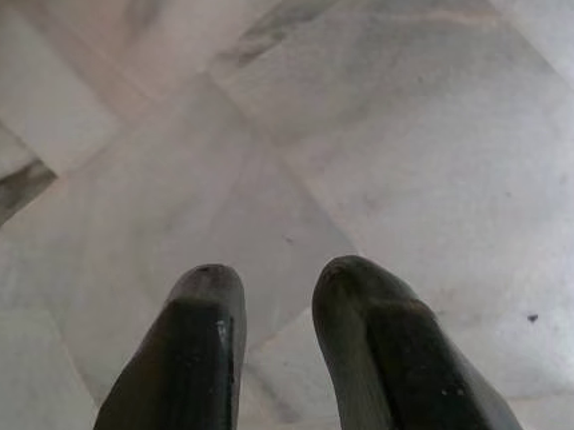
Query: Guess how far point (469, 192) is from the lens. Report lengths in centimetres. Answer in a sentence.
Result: Point (469, 192) lies at roughly 67.8 centimetres from the camera.
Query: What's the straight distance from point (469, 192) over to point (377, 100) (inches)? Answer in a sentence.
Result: Point (377, 100) lies at a distance from point (469, 192) of about 6.3 inches.
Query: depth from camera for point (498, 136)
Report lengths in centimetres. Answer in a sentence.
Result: From the viewpoint of this photo, point (498, 136) is 68.8 centimetres away.
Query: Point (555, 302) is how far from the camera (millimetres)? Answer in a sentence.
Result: Relative to the camera, point (555, 302) sits at a depth of 661 millimetres.
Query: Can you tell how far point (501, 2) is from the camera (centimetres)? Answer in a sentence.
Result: The camera is separated from point (501, 2) by 71.1 centimetres.
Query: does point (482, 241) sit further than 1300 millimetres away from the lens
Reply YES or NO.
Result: NO.
